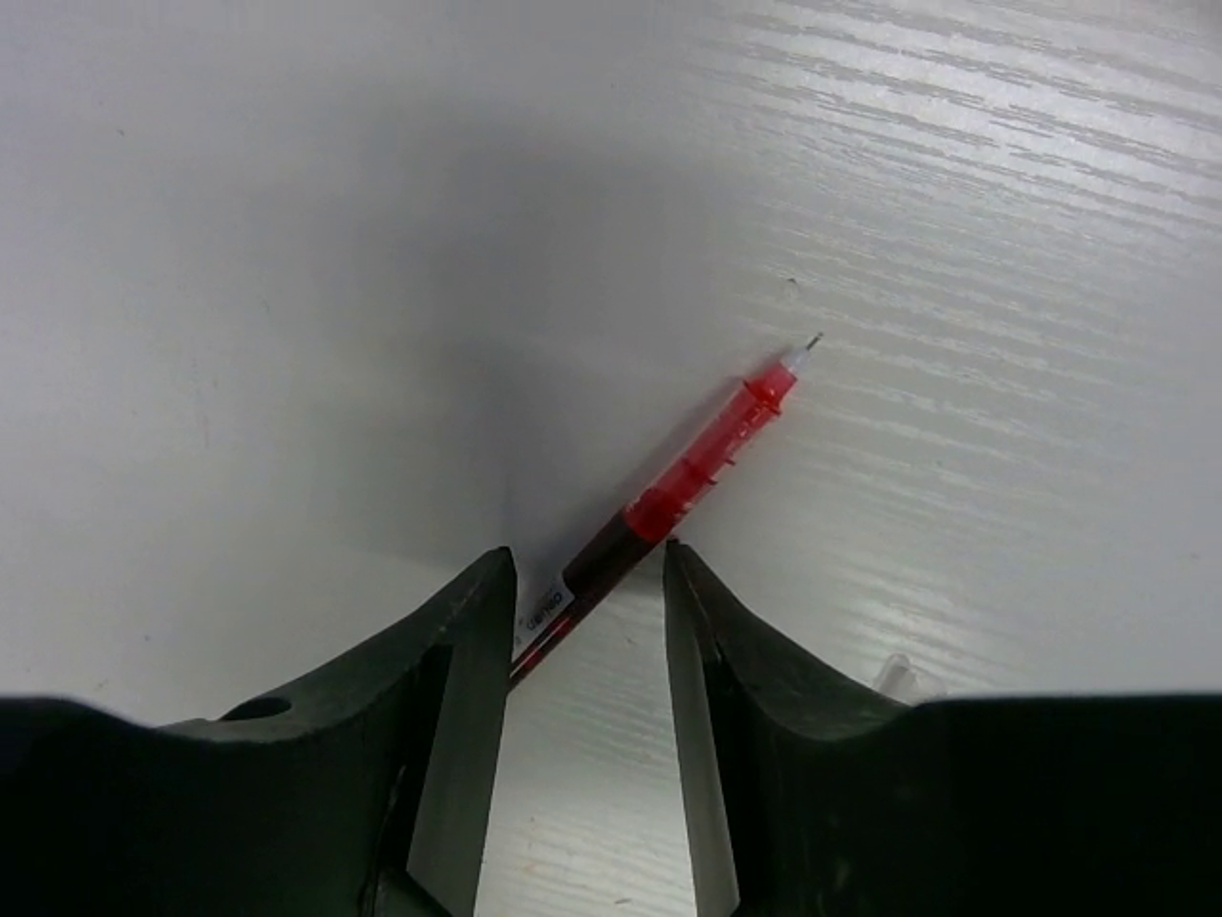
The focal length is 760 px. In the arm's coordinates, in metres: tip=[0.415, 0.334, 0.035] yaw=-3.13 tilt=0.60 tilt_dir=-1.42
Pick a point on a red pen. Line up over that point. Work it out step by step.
Red pen: pixel (692, 476)
Going straight down, the gripper lands at: (589, 557)
Error right in the picture ~ 0.020 m
Error up in the picture ~ 0.018 m
Picture right, in the arm's axes = (cos(yaw), sin(yaw)) = (cos(-3.13), sin(-3.13)) = (-1.000, -0.012)
Picture up, in the arm's axes = (-sin(yaw), cos(yaw)) = (0.012, -1.000)
Move = error right * picture right + error up * picture up = 0.020 * (-1.000, -0.012) + 0.018 * (0.012, -1.000) = (-0.020, -0.018) m
New position = tip + move = (0.415, 0.334) + (-0.020, -0.018) = (0.395, 0.316) m
Distance to move = sqrt((-0.020)**2 + (-0.018)**2) = 0.027 m
Lined up already (within 0.02 m)? 0.027 >= 0.02, so no
